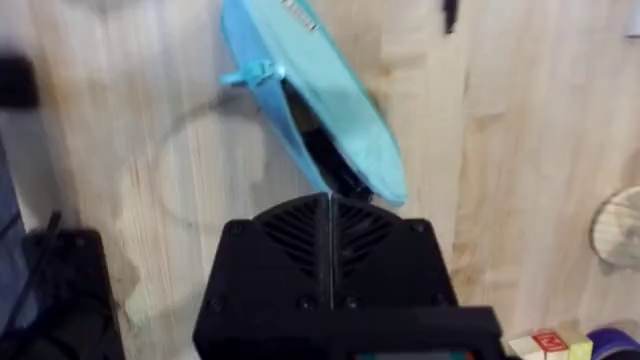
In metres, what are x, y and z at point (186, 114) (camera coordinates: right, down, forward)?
(-0.132, -0.058, 0.351)

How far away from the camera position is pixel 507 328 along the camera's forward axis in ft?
1.53

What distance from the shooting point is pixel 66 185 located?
35.6 cm

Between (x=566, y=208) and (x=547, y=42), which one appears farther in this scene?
(x=566, y=208)

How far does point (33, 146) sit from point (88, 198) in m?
0.07

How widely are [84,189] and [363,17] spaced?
0.32 m

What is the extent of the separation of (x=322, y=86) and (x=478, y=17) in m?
0.19

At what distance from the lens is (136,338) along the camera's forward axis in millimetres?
412

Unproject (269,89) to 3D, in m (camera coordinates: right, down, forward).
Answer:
(-0.040, -0.063, 0.269)

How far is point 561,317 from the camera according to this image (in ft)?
1.55

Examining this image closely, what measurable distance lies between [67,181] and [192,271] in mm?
151

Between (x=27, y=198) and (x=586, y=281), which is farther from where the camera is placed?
(x=586, y=281)

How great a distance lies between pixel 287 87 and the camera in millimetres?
272

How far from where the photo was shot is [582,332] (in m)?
0.48

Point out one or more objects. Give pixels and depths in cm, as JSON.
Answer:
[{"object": "bag", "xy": [320, 111], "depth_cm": 27.6}]

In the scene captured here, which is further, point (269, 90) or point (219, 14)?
point (219, 14)

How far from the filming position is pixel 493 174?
406 mm

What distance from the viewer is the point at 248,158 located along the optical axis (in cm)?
36.9
